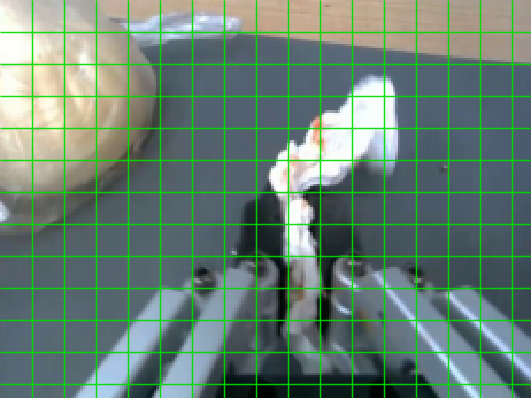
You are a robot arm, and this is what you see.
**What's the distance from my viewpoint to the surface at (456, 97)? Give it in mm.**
About 171 mm

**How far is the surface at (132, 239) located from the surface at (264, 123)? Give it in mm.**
About 85 mm

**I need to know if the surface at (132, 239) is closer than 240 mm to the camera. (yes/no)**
Yes

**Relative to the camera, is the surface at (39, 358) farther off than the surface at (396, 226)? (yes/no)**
No

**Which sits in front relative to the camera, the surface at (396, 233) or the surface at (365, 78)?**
The surface at (396, 233)

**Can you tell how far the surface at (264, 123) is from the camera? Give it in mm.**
About 160 mm

